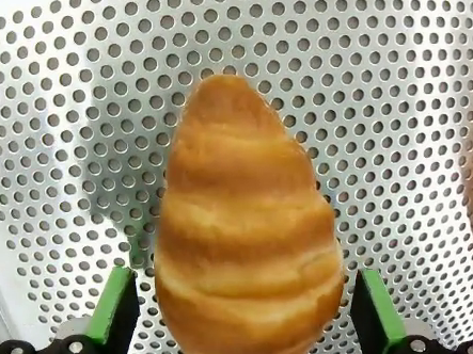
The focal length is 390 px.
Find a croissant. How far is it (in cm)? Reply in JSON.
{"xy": [250, 277], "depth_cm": 11.2}
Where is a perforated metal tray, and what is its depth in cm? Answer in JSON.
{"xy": [385, 23], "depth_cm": 13.9}
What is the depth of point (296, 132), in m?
0.147
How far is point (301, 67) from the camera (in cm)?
13.9
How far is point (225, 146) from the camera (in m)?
0.112
